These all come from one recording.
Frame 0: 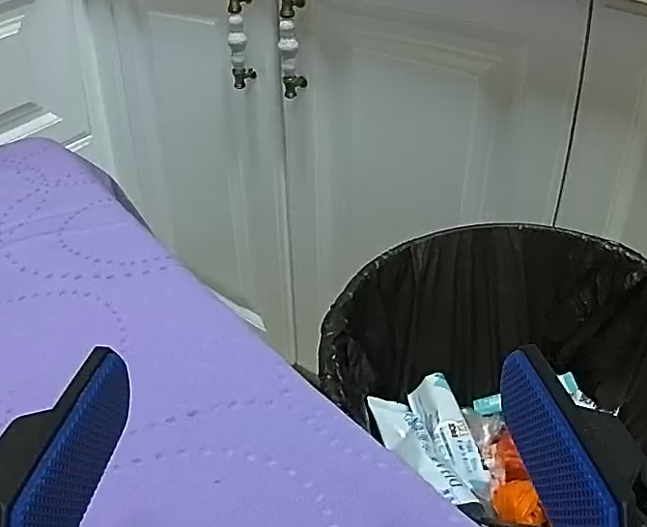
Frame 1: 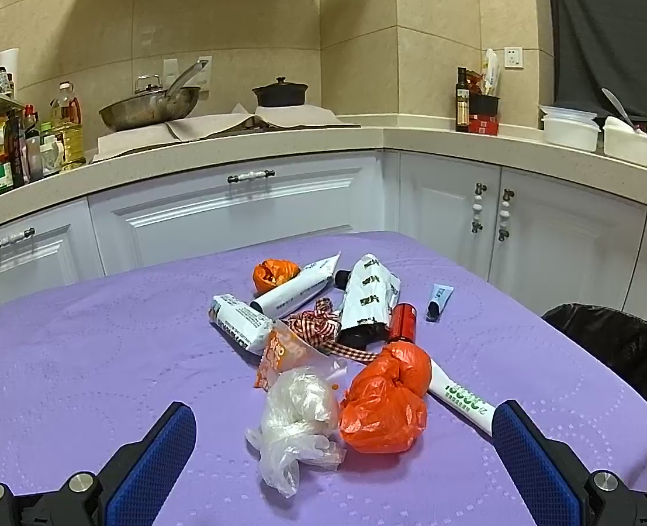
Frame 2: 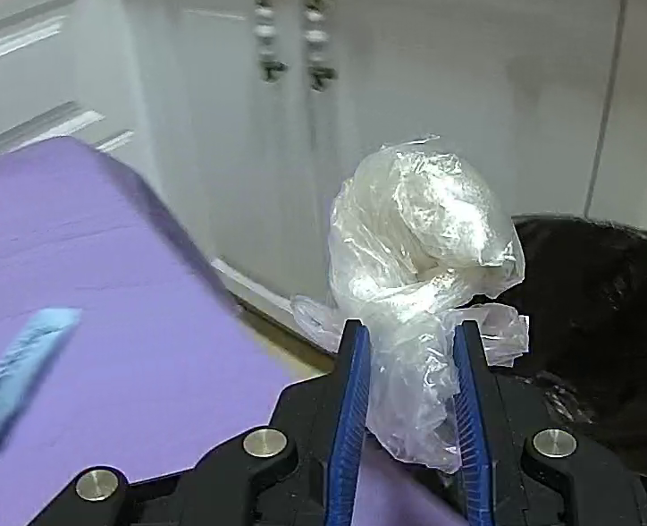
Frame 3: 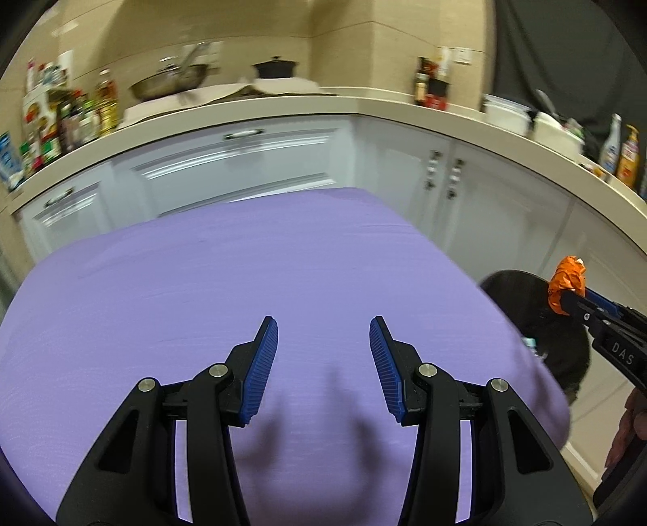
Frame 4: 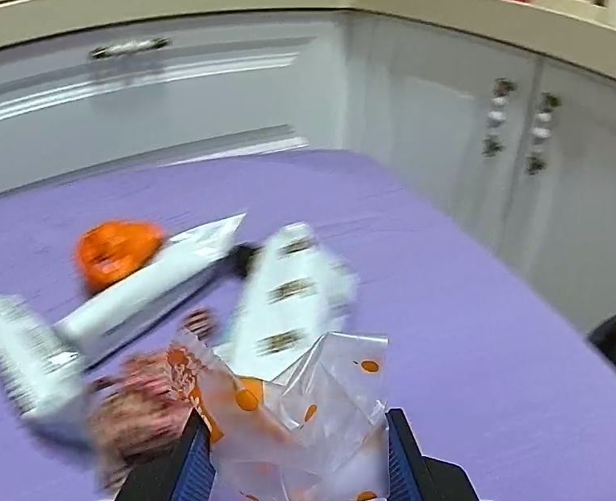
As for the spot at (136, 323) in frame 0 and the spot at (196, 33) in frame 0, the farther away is the spot at (196, 33) in frame 0.
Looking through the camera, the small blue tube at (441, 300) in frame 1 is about 35.1cm away.
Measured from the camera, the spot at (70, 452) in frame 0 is 8.6cm away.
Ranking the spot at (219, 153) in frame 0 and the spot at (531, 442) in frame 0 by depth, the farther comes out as the spot at (219, 153) in frame 0.
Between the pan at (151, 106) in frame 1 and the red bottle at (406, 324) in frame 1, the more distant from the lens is the pan.
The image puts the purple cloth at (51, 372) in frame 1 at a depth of 28.0cm.
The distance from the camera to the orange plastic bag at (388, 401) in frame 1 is 19.4cm.
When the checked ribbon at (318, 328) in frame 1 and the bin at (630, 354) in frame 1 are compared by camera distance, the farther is the bin.
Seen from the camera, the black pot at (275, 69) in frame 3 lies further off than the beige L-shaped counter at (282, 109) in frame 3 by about 11.5cm.
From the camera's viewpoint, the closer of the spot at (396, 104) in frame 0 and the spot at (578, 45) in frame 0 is the spot at (578, 45) in frame 0.
